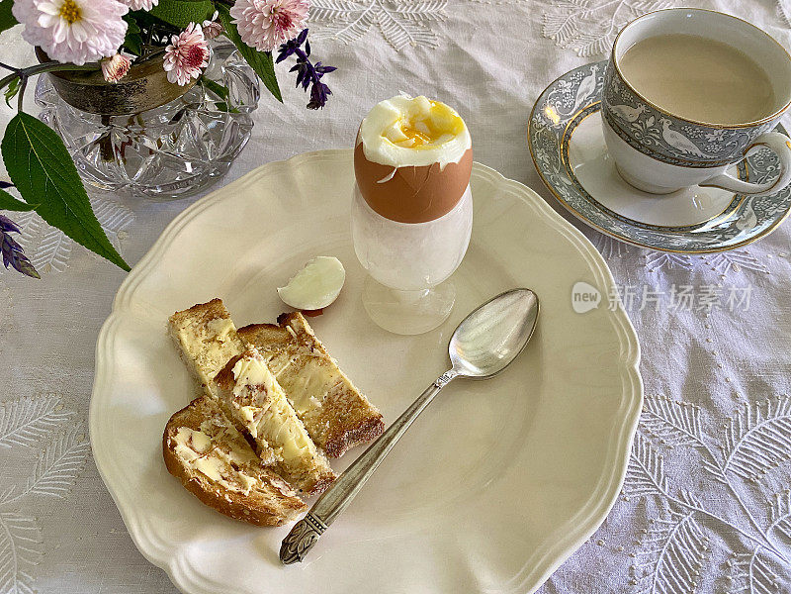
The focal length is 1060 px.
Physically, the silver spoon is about 148 mm in length.
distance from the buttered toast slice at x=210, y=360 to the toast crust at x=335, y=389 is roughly 51 mm
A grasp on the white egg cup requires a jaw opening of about 45 mm.
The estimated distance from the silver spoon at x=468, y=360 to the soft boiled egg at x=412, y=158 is 92 mm.
